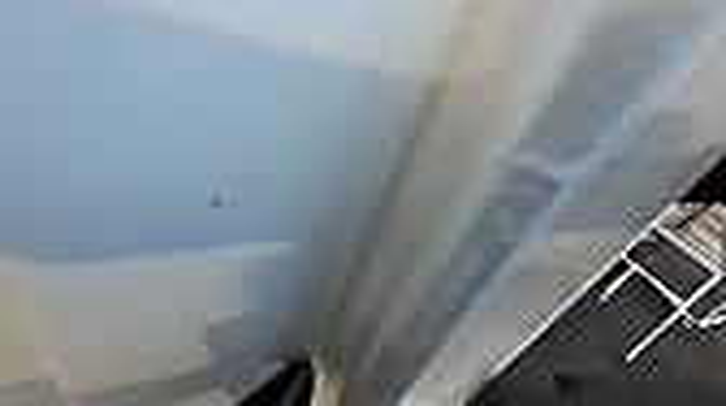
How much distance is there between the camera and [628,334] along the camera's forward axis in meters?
1.551

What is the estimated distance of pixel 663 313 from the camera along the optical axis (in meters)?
1.699

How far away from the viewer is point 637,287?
1.794 meters

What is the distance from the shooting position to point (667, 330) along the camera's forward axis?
1623 millimetres

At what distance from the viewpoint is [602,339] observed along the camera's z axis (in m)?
1.501

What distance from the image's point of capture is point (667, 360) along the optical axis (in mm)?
1496

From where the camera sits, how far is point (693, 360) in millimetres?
1527
